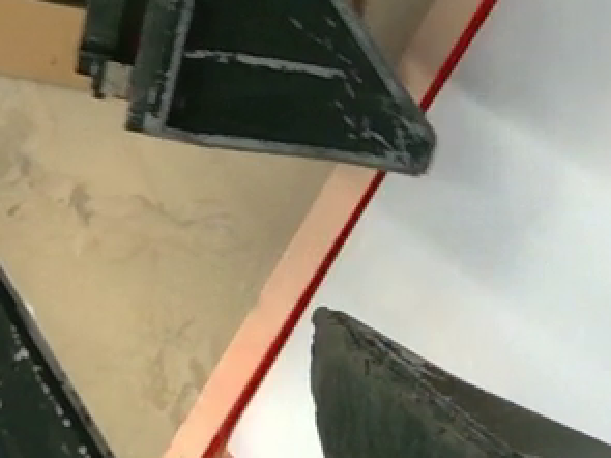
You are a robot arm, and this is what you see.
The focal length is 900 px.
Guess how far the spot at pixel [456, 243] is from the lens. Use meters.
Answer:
0.325 meters
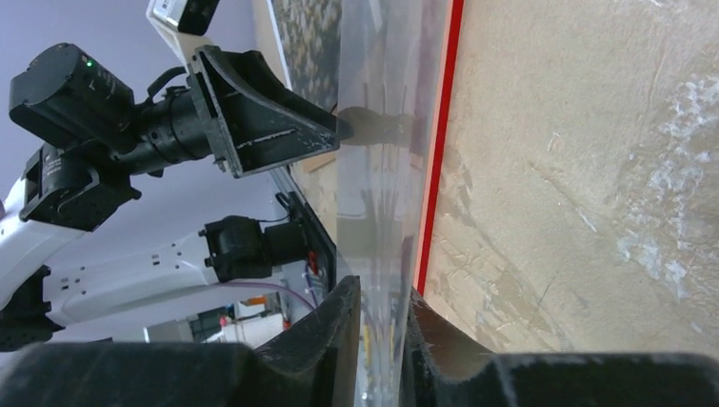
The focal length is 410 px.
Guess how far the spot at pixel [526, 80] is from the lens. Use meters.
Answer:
0.187 meters
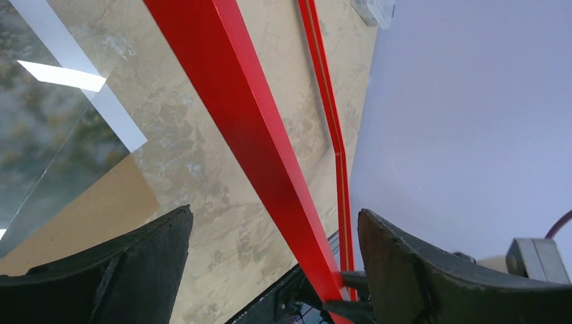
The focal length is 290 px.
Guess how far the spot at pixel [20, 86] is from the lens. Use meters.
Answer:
0.172 meters
